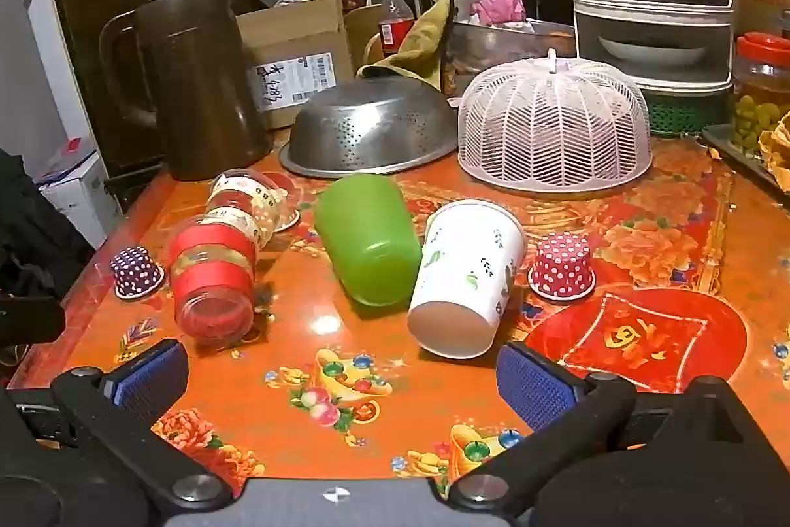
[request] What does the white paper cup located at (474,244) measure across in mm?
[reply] approximately 56mm
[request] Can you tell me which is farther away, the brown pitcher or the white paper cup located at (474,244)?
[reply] the brown pitcher
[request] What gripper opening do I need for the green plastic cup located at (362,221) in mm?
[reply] approximately 62mm
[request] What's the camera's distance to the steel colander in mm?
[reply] approximately 562mm
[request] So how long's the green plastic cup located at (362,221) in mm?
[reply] approximately 101mm
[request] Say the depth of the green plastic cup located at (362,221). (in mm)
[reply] approximately 333mm
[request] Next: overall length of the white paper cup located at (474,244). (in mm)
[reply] approximately 99mm
